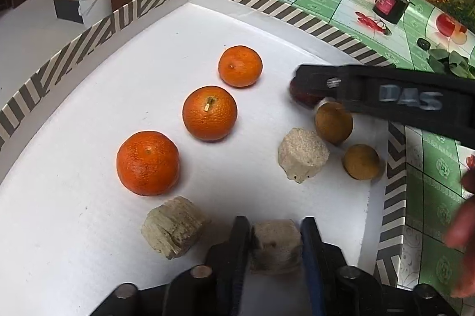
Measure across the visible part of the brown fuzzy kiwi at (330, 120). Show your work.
Real size ≈ 2.8 cm
Edges: (318, 108), (347, 137)
Size in pixels = √((347 - 318)² + (137 - 108)²) = 41 px
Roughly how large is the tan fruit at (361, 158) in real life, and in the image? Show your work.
Real size ≈ 2.4 cm
Edges: (361, 144), (361, 180)
Size in pixels = 180 - 144 = 36 px
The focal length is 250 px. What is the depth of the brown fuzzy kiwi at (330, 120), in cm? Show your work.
Depth = focal length · real size / size in pixels = 250 · 2.8 / 41 = 17.1 cm
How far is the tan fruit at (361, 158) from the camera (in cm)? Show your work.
Depth = focal length · real size / size in pixels = 250 · 2.4 / 36 = 16.7 cm
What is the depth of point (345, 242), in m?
0.142
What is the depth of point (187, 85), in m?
0.163
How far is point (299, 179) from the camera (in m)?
0.150
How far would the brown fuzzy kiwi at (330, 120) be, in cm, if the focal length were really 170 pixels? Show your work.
Depth = focal length · real size / size in pixels = 170 · 2.8 / 41 = 11.6 cm
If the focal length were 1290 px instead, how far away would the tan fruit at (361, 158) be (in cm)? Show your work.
Depth = focal length · real size / size in pixels = 1290 · 2.4 / 36 = 86.0 cm
